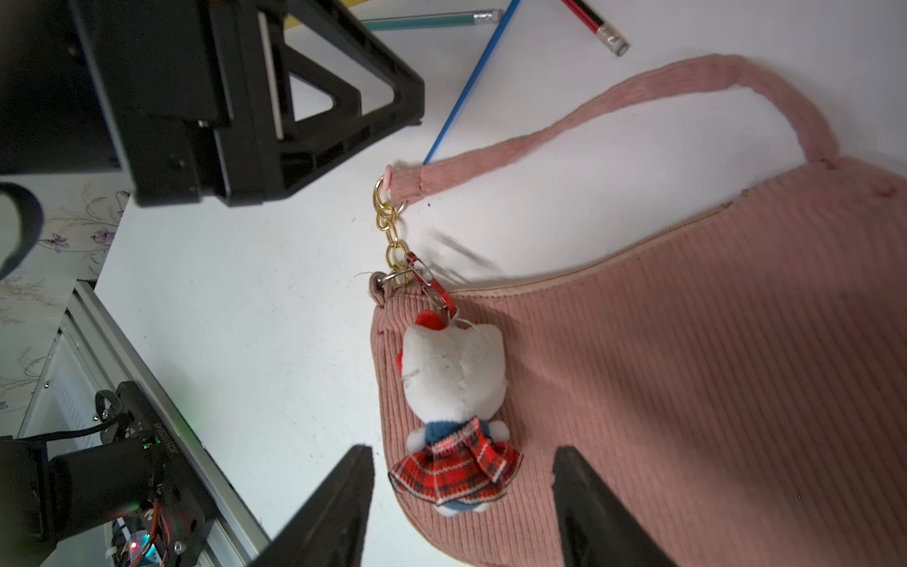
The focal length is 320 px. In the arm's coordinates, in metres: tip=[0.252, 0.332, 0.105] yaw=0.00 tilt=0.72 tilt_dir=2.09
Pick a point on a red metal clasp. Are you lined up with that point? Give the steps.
Red metal clasp: pixel (431, 284)
Spot straight below the gripper: (521, 405)
Gap right in the image ≈ -0.054 m
Gap up in the image ≈ 0.064 m
Image right, in the arm's axes = (cos(yaw), sin(yaw)) = (cos(0.00), sin(0.00)) = (1.000, 0.000)
Image up, in the arm's axes = (-sin(yaw), cos(yaw)) = (0.000, 1.000)
Move = gap right × image right + gap up × image up = -0.054 × (1.000, 0.000) + 0.064 × (0.000, 1.000) = (-0.054, 0.064) m
Goal = tip + move = (0.252, 0.332) + (-0.054, 0.064) = (0.198, 0.396) m
Length of the move = √((-0.054)² + 0.064²) = 0.084 m
Lined up (within 0.02 m)? 0.084 ≥ 0.02, so no
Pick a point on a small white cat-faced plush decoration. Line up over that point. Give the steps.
Small white cat-faced plush decoration: pixel (456, 373)
Spot straight below the gripper: (521, 405)
Gap right in the image ≈ -0.025 m
Gap up in the image ≈ 0.018 m
Image right, in the arm's axes = (cos(yaw), sin(yaw)) = (cos(0.00), sin(0.00)) = (1.000, 0.000)
Image up, in the arm's axes = (-sin(yaw), cos(yaw)) = (0.000, 1.000)
Move = gap right × image right + gap up × image up = -0.025 × (1.000, 0.000) + 0.018 × (0.000, 1.000) = (-0.025, 0.018) m
Goal = tip + move = (0.252, 0.332) + (-0.025, 0.018) = (0.227, 0.350) m
Length of the move = √((-0.025)² + 0.018²) = 0.031 m
Lined up already (within 0.02 m)? 0.031 ≥ 0.02, so no
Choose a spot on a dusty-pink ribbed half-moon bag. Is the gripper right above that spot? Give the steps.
Dusty-pink ribbed half-moon bag: pixel (686, 368)
Spot straight below the gripper: (521, 405)
Gap right in the image ≈ 0.076 m
Gap up in the image ≈ 0.022 m
Image right, in the arm's axes = (cos(yaw), sin(yaw)) = (cos(0.00), sin(0.00)) = (1.000, 0.000)
Image up, in the arm's axes = (-sin(yaw), cos(yaw)) = (0.000, 1.000)
Move = gap right × image right + gap up × image up = 0.076 × (1.000, 0.000) + 0.022 × (0.000, 1.000) = (0.076, 0.022) m
Goal = tip + move = (0.252, 0.332) + (0.076, 0.022) = (0.328, 0.354) m
Length of the move = √(0.076² + 0.022²) = 0.079 m
Lined up (within 0.02 m)? 0.079 ≥ 0.02, so no
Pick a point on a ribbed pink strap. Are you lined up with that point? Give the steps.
Ribbed pink strap: pixel (539, 137)
Spot straight below the gripper: (521, 405)
Gap right in the image ≈ 0.012 m
Gap up in the image ≈ 0.149 m
Image right, in the arm's axes = (cos(yaw), sin(yaw)) = (cos(0.00), sin(0.00)) = (1.000, 0.000)
Image up, in the arm's axes = (-sin(yaw), cos(yaw)) = (0.000, 1.000)
Move = gap right × image right + gap up × image up = 0.012 × (1.000, 0.000) + 0.149 × (0.000, 1.000) = (0.012, 0.149) m
Goal = tip + move = (0.252, 0.332) + (0.012, 0.149) = (0.264, 0.481) m
Length of the move = √(0.012² + 0.149²) = 0.149 m
Lined up (within 0.02 m)? 0.149 ≥ 0.02, so no
